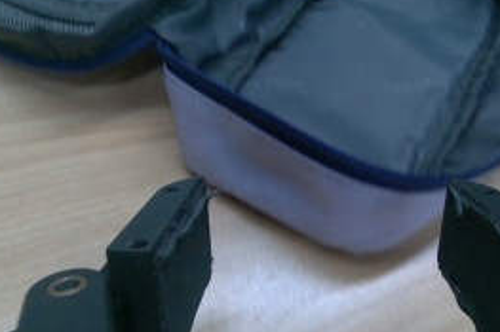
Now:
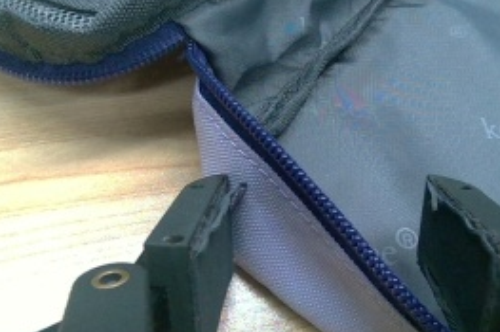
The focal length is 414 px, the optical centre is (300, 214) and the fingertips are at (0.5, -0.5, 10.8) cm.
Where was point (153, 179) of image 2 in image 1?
[139, 134]
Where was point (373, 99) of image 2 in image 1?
[301, 75]
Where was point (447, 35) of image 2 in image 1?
[355, 27]
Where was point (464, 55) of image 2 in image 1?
[368, 40]
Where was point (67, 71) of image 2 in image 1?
[77, 64]
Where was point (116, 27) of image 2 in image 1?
[110, 32]
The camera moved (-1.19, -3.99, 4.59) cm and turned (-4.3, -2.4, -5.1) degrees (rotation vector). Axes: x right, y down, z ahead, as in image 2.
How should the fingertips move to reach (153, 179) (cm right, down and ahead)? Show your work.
Same point in image 1: (139, 134)
Lens distortion: small
Corrected for the turn = (139, 134) rotated by (4.3, 2.4, 5.1) degrees = (165, 89)
Disparity in y = 89 − 179 = -90 px
Pixels from centre = 89 − 214 = -125 px
Depth = (focal length × move down − pixels from centre × move ahead) / disparity = (414 × (-3.99) − (-125) × 4.59) / (-90) = (-1651.86 − (-573.75)) / (-90) = -1078.11 / (-90) = 12.0 cm
Right of the camera = (x − centre x) × depth / focal length = (153 − 300) × 12.0 / 414 = -4.3 cm
Down from the camera = (y − centre y) × depth / focal length = (179 − 214) × 12.0 / 414 = -1.0 cm
From the fingertips = (right, down, depth) − fingertips = (-4.3, -1.0, 12.0) − (0.5, -0.5, 10.8) = (-4.8, -0.5, 1.2) cm
If I closed now, would that point be between the fingertips? maybe
